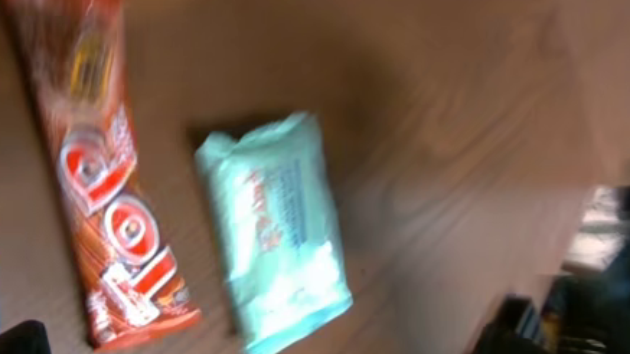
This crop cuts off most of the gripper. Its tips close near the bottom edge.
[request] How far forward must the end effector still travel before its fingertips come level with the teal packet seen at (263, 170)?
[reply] 157 millimeters.
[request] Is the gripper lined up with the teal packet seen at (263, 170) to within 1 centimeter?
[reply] Nope.
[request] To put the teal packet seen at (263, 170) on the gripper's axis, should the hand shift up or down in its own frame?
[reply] Down.
